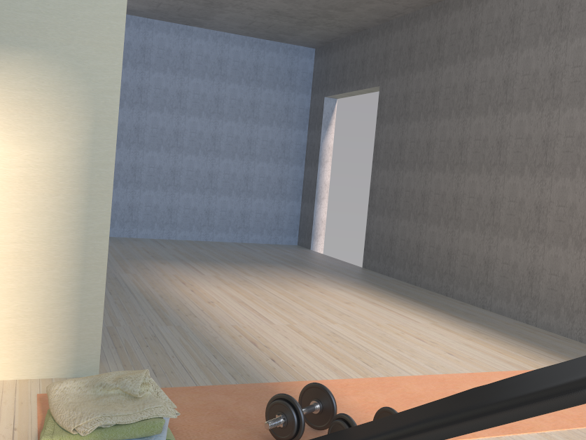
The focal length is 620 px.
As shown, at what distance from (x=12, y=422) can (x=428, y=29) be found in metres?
5.25

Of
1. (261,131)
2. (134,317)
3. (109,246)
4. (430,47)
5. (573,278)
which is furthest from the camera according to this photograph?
(261,131)

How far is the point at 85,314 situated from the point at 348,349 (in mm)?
1523

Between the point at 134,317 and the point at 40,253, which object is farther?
the point at 134,317

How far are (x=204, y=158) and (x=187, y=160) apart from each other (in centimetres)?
22

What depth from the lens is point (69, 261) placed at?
264cm

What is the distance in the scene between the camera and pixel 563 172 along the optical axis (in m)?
4.47

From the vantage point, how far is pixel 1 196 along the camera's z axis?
2.51m

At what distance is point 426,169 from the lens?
6.03 meters

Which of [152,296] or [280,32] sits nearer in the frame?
[152,296]

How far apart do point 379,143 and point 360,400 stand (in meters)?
4.52

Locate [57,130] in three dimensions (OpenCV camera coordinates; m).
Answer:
(-0.98, -0.37, 2.57)

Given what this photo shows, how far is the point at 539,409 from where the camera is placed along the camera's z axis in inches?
41.4

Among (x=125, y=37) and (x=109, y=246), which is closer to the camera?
(x=109, y=246)

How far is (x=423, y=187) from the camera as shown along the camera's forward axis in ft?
19.9

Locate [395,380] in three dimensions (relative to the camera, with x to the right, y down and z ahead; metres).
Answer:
(0.50, 0.78, 3.05)

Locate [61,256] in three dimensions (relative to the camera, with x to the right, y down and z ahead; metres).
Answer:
(-0.98, 0.15, 2.63)

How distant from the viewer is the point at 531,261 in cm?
471

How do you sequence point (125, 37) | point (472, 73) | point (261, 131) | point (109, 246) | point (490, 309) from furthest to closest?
point (261, 131), point (125, 37), point (109, 246), point (472, 73), point (490, 309)

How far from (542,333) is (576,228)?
0.79 meters

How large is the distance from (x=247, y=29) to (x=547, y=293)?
16.6 ft

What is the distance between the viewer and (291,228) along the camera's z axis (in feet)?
28.7

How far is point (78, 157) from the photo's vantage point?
261 centimetres
